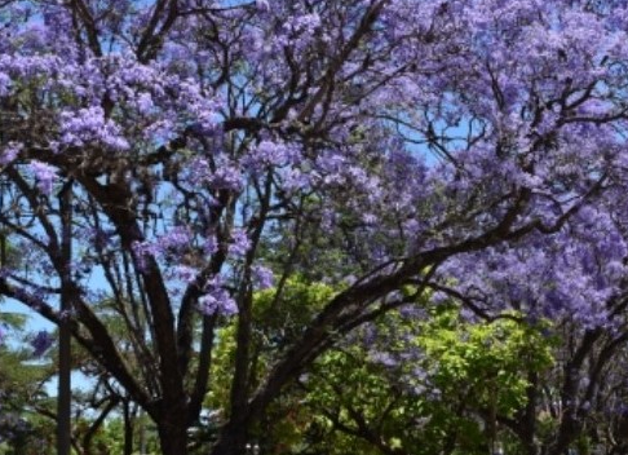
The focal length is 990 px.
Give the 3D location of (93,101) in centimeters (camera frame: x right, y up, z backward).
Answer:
(-270, 155, -1229)

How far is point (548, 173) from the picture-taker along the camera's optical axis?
15.8m

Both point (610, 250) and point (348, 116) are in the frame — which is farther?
point (610, 250)

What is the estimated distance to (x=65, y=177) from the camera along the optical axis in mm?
13213

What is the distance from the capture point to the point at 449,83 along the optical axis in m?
15.5

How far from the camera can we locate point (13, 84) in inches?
478

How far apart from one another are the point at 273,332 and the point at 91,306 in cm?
651

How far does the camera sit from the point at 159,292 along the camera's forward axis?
15.5 metres

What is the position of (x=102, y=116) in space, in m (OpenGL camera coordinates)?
(-2.49, 1.31, -11.81)

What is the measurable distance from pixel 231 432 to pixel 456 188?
5.45 metres

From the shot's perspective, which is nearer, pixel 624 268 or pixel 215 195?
pixel 215 195

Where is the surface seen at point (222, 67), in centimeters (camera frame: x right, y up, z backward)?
(-145, 255, -1589)

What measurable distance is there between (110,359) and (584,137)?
8.59m

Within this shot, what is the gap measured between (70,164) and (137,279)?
4.03 meters

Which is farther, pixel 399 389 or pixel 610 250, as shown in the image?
pixel 399 389

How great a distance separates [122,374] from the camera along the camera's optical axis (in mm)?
16230

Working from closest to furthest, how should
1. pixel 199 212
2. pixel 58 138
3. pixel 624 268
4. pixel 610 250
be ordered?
pixel 58 138
pixel 199 212
pixel 610 250
pixel 624 268

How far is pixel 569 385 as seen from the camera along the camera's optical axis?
27.9 m

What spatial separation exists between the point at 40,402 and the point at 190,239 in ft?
67.7

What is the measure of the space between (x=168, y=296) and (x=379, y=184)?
3.78 metres

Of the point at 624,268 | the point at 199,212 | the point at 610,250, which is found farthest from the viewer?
the point at 624,268

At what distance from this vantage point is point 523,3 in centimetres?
1446

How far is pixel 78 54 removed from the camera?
42.2 ft
